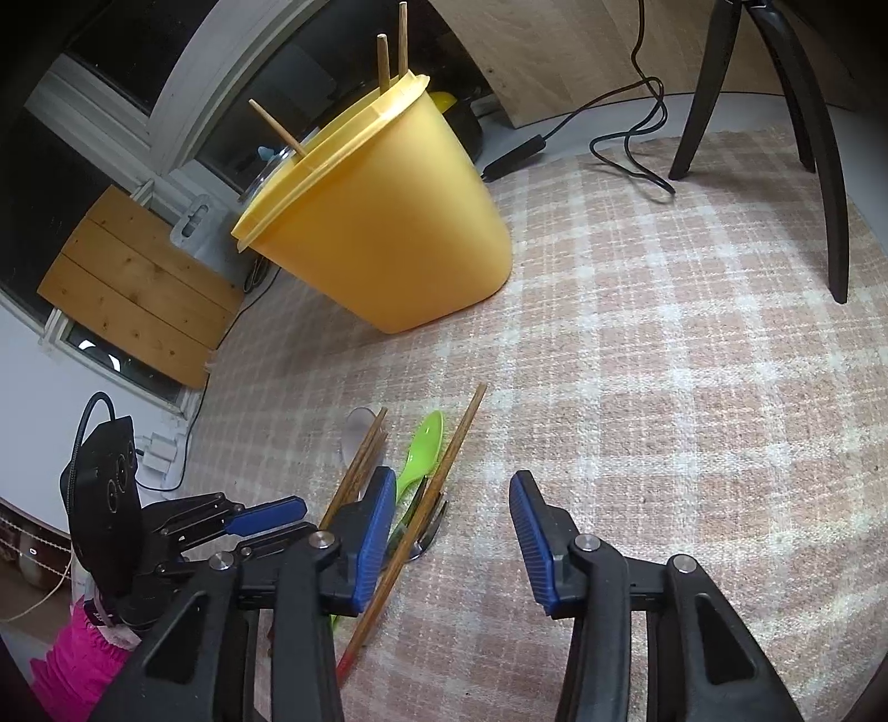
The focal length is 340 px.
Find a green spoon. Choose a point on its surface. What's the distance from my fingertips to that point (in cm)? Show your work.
Where the fingertips would meet: at (450, 480), depth ~ 12.9 cm
Green spoon: at (423, 450), depth ~ 19.2 cm
Forward = object depth - fingertip depth = 19.2 - 12.9 = 6.3 cm
Right of the fingertips ~ -1.4 cm
Down from the fingertips ~ 0.0 cm
Distance = sqrt(forward**2 + right**2 + down**2) = sqrt(6.3**2 + (-1.4)**2 + 0.0**2) = 6.5 cm
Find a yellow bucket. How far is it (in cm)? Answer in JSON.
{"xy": [387, 219], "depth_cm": 15.8}
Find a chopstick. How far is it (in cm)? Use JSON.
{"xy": [430, 497], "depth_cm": 16.0}
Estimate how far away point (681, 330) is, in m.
0.142
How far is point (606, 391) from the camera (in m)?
0.154
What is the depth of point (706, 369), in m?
0.128
